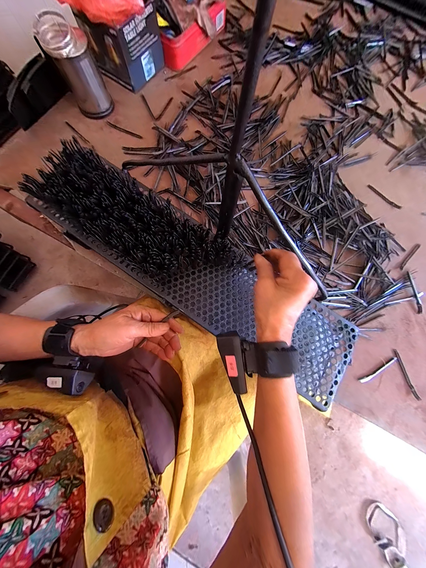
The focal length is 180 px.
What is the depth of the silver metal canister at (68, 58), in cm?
39.1
